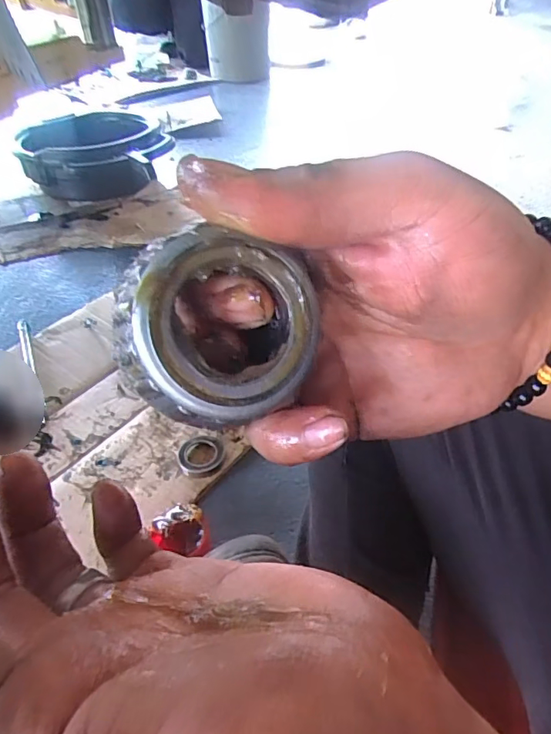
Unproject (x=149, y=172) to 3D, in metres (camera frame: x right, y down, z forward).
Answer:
(-0.301, -0.467, 1.227)

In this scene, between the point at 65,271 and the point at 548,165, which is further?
the point at 548,165

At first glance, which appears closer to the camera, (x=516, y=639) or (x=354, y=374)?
(x=354, y=374)

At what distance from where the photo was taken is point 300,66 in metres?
2.445

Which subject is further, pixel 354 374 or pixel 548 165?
pixel 548 165

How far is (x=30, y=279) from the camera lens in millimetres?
1050

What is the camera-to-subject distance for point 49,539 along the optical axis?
0.167m

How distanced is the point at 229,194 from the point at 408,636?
0.124 m

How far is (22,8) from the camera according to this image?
163.9 cm

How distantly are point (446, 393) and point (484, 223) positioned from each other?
0.058 meters

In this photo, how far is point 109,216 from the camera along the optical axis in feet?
4.140

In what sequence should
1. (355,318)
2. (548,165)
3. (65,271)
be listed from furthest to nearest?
1. (548,165)
2. (65,271)
3. (355,318)

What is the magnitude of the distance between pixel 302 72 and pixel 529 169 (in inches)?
56.12

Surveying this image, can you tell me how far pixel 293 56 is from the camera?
2410 mm

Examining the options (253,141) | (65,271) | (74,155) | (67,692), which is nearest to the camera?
(67,692)

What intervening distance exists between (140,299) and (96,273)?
101.2 cm

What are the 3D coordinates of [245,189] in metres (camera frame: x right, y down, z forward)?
(-0.007, -0.042, 0.121)

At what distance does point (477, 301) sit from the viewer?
0.139 metres

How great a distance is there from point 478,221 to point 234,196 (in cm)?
6.2

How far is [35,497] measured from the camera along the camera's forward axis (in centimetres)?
16.5

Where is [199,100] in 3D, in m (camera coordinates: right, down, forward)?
(-0.295, -1.043, 2.003)

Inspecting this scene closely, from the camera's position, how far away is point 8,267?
3.568 ft

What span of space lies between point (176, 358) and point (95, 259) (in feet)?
3.507
